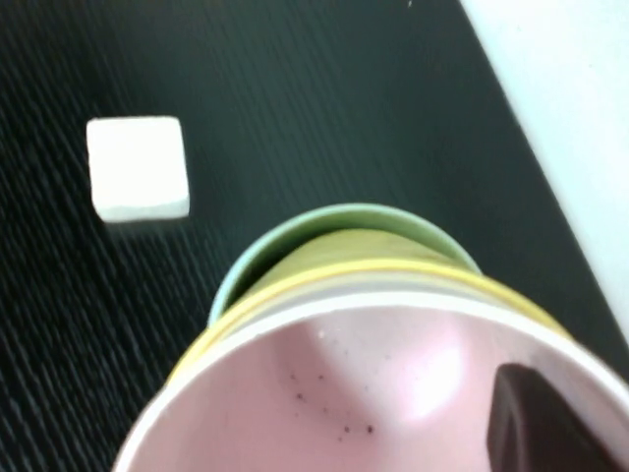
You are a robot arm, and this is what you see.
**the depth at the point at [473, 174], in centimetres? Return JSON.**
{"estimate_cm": 31.3}

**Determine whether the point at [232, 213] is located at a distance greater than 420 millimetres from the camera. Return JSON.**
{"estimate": false}

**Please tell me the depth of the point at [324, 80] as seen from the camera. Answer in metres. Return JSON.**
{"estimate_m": 0.304}

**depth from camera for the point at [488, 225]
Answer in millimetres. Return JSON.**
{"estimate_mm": 302}

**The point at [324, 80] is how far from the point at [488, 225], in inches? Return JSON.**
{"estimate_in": 4.4}

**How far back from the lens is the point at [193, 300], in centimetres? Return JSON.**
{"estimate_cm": 26.8}

